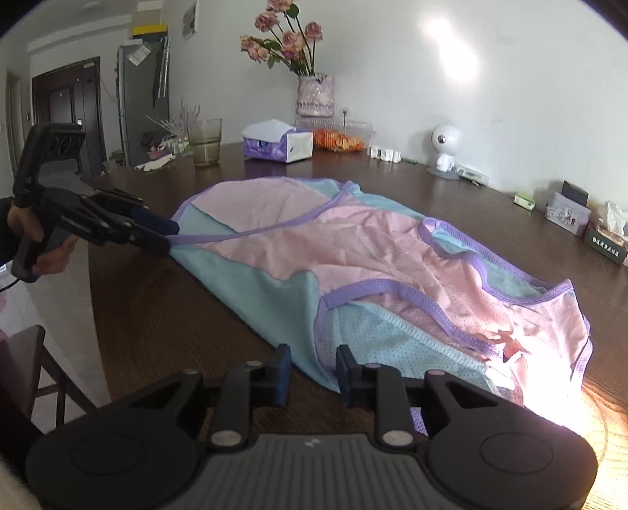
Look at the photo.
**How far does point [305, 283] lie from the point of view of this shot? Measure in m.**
0.210 m.

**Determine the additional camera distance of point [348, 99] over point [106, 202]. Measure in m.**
0.605 m.

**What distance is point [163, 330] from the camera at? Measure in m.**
0.188 m.

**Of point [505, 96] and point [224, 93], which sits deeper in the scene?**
Point [224, 93].

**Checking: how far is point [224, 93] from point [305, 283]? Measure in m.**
1.751 m.

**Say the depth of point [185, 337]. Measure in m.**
0.183 m.

